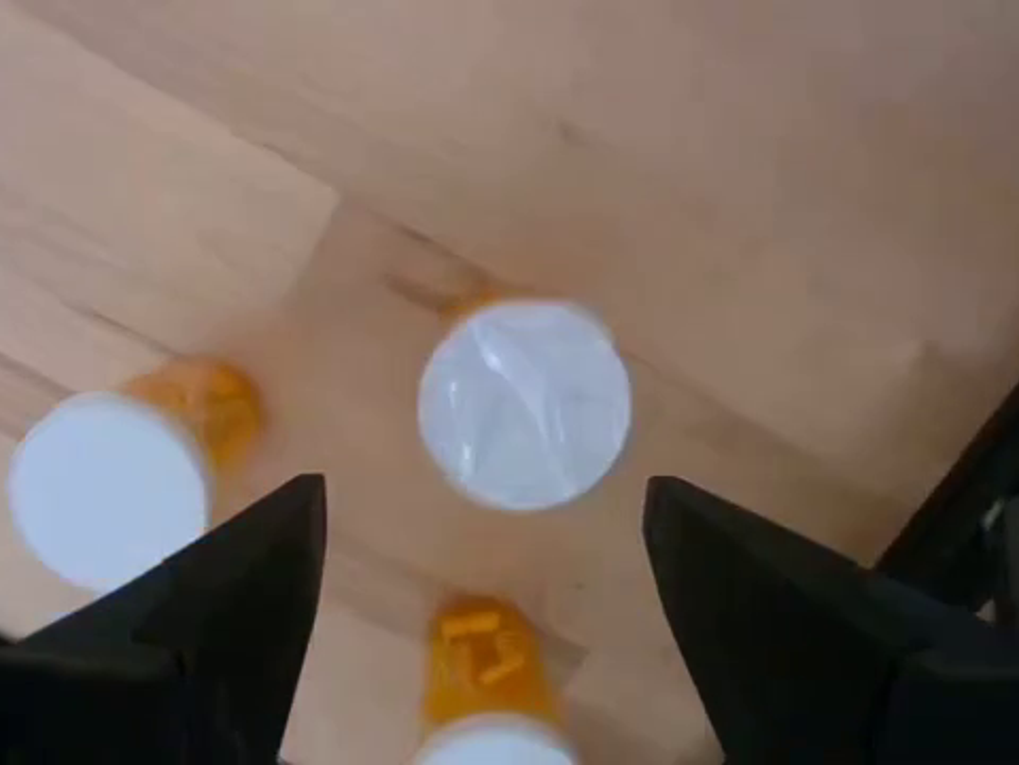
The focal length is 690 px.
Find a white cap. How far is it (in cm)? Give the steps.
Location: (109, 479)
Edges: (24, 539), (187, 432)
Span in the image = √((187 − 24)² + (539 − 432)²) = 195 px
Physical span ≈ 4.7 cm
Distance from the camera = focal length × physical span / span in the image = 690 × 4.7 / 195 = 16.6 cm
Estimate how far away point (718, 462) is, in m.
0.22
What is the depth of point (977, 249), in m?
0.20
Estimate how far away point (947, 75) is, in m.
0.19
